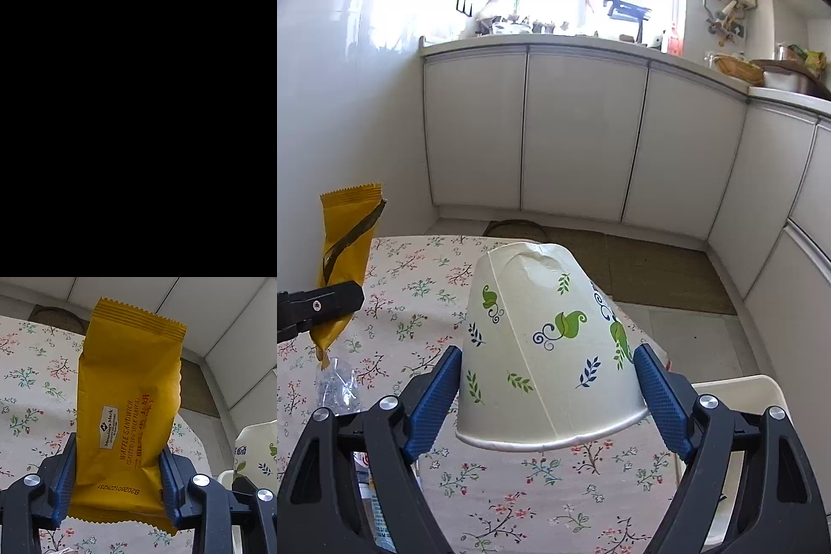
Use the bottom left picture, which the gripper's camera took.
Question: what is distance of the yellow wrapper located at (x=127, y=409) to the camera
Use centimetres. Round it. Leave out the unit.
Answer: 11

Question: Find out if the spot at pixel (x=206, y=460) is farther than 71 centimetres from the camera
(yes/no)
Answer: no

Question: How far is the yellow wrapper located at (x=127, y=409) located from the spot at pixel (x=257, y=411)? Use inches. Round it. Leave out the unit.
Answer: 34

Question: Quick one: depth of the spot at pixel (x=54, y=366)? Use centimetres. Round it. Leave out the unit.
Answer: 35

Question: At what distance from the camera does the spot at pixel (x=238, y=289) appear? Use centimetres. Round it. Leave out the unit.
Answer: 85

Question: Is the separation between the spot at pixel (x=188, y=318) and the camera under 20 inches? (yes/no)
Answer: no

